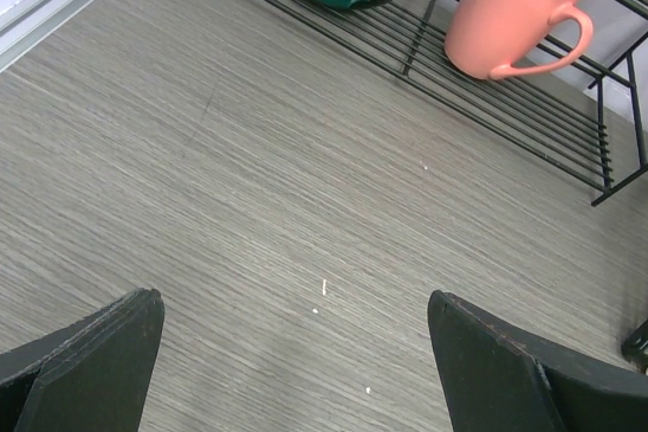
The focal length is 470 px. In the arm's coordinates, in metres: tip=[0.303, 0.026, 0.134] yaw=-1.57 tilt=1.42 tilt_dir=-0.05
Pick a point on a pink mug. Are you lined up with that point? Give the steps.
Pink mug: at (512, 2)
Spot straight below the gripper: (227, 388)
Offset right in the image: about 0.175 m
Offset up in the image: about 0.276 m
Image right, in the arm's axes = (cos(yaw), sin(yaw)) = (cos(-1.57), sin(-1.57)) = (0.001, -1.000)
Image up, in the arm's axes = (-sin(yaw), cos(yaw)) = (1.000, 0.001)
Move = offset right * image right + offset up * image up = 0.175 * (0.001, -1.000) + 0.276 * (1.000, 0.001) = (0.276, -0.175) m
Goal = tip + move = (0.303, 0.026) + (0.276, -0.175) = (0.579, -0.149) m
Length of the move = sqrt(0.276^2 + (-0.175)^2) = 0.327 m
Lined up (within 0.02 m)? 0.327 >= 0.02, so no
